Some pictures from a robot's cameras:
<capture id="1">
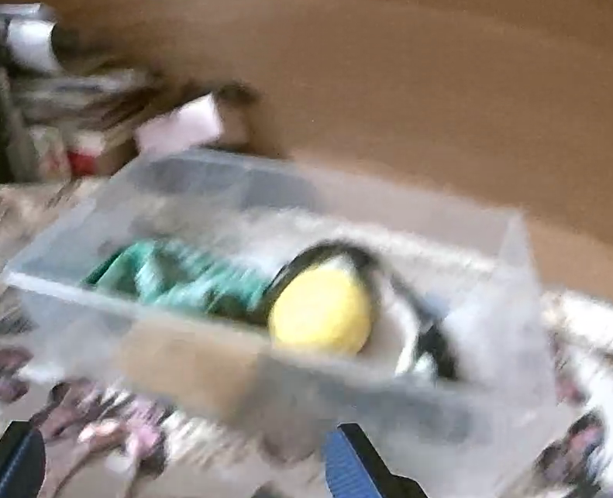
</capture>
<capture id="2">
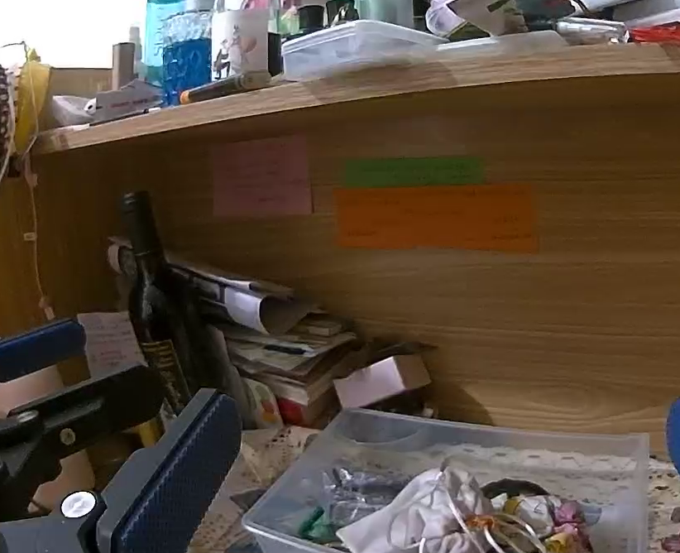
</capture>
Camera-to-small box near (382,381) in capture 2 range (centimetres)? 47.3 cm
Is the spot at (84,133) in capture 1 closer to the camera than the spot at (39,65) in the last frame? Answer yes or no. Yes
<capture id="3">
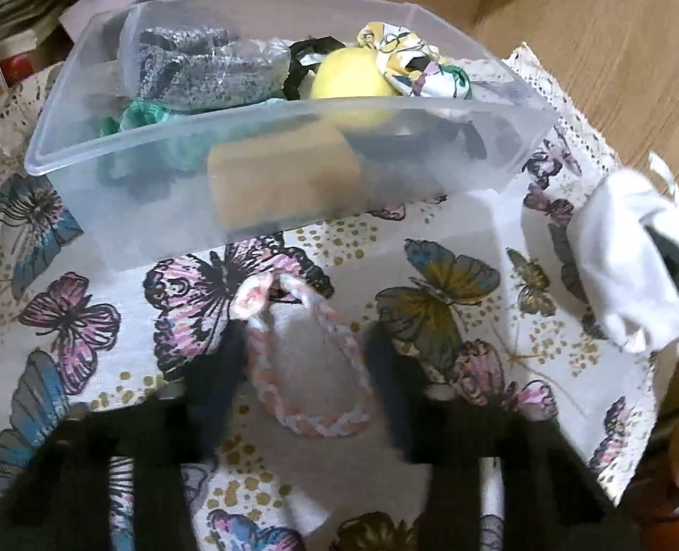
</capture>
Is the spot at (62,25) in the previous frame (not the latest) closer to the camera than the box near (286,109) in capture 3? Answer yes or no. No
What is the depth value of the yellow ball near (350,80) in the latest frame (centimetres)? 14.2 cm
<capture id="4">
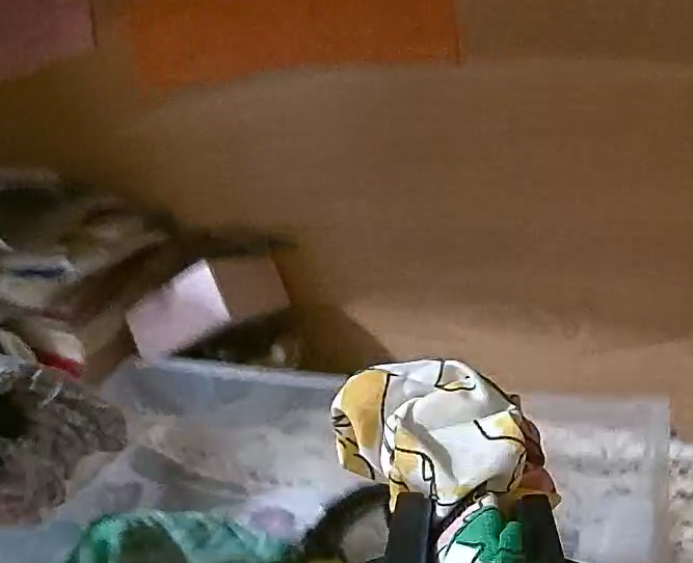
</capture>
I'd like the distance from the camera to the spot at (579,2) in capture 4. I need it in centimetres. 27.4 cm
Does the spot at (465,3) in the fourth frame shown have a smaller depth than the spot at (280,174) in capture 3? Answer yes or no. No
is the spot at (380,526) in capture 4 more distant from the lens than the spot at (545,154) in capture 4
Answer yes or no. No
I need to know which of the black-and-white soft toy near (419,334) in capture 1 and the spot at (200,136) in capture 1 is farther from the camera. The spot at (200,136) in capture 1
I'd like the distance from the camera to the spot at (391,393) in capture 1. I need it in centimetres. 17.3 cm
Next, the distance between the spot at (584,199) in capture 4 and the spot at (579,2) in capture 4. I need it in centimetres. 10.3 cm
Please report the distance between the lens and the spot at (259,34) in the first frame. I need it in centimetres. 38.3 cm
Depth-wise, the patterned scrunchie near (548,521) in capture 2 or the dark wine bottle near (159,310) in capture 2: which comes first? The patterned scrunchie
